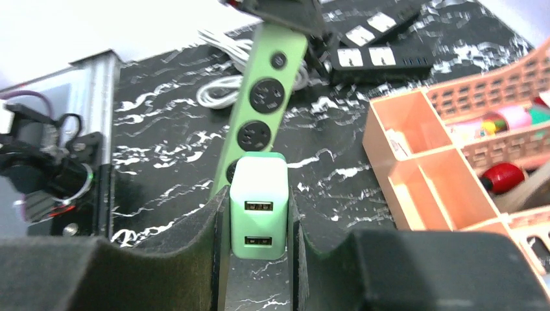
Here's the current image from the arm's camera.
Range to point (276, 230)?
5.1 in
How far does the camera sit from point (77, 224)?
16.1 in
What is the distance between the camera and point (236, 195)?
4.9 in
